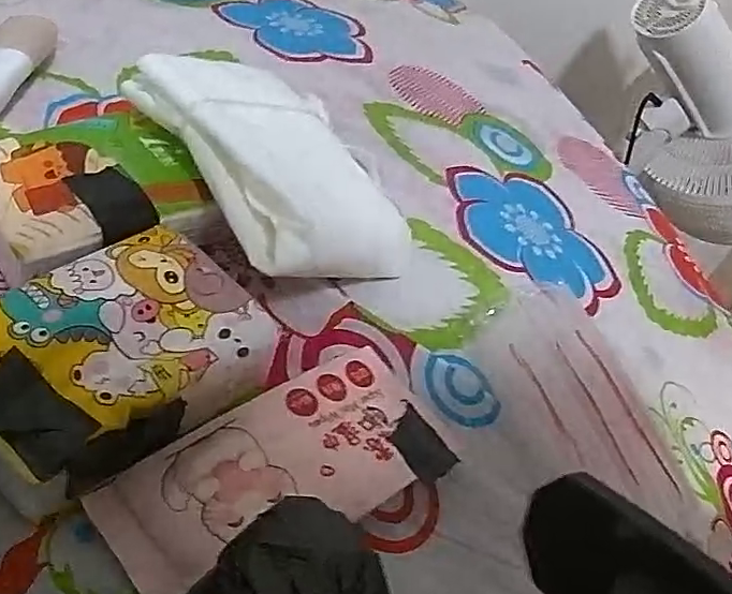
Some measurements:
Q1. Measure pixel column 332, row 39 to the yellow cartoon tissue pack at column 97, row 360, straight line. (in cm)
A1. 26.4 cm

Q2. Say the depth of pixel column 555, row 63. (in cm)
A2. 76.5 cm

Q3. How far is the white folded pouch at column 268, row 167 from where the picture was taken, in cm?
A3. 17.5 cm

Q4. Of the orange-print pack at column 64, row 199 and the yellow cartoon tissue pack at column 97, row 360, which is a longer way from the camera?
A4. the orange-print pack

Q5. If you stretched a string from the orange-print pack at column 64, row 199 straight to the pink tissue pack at column 279, row 470, how long would it be, in cm?
A5. 9.3 cm

Q6. Report the depth value at the pink tissue pack at column 279, row 470. (in cm)
A6. 15.1 cm

Q7. Which is more close to camera, pixel column 332, row 39 or pixel column 180, row 459?
A7. pixel column 180, row 459

Q8. Tell me which of pixel column 186, row 254 and pixel column 546, row 1 sits nearer to the lens.
A8. pixel column 186, row 254

